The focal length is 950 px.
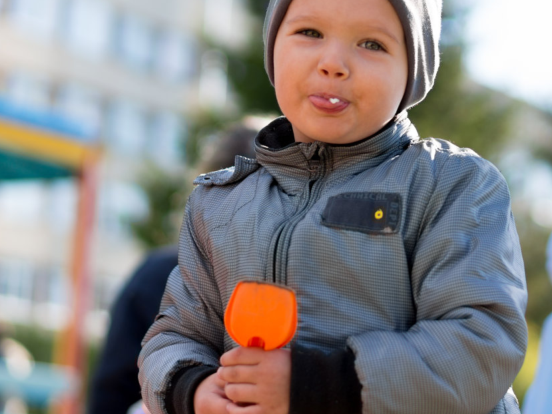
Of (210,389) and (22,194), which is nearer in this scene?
(210,389)

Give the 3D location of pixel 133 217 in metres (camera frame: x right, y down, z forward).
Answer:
(-2.32, 0.17, 15.44)

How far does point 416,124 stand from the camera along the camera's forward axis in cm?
1268

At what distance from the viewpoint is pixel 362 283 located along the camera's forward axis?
1.38 m

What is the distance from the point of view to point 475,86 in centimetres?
1418

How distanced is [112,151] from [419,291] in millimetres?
31490

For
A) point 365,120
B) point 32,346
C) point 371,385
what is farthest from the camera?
point 32,346

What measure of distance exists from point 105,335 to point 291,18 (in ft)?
7.74

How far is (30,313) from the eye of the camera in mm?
30077

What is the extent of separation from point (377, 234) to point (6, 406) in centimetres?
958

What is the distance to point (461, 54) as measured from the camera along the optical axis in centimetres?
1367

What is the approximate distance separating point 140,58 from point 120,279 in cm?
780

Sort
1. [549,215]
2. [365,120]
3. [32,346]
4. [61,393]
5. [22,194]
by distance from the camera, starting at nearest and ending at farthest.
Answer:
[365,120] → [61,393] → [32,346] → [549,215] → [22,194]

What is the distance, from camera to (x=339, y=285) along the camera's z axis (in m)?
1.39

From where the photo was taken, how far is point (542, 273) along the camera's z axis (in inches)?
674

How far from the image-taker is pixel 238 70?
14.3 meters

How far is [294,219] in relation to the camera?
1.45 meters

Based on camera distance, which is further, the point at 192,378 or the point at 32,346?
the point at 32,346

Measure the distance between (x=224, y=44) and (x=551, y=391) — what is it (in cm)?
1248

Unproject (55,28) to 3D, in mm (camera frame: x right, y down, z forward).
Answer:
(-7094, -5758, 30355)

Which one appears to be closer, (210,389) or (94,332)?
(210,389)

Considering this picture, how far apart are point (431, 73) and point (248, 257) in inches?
17.9

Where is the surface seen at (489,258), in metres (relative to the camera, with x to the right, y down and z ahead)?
(0.30, 0.07, 1.34)
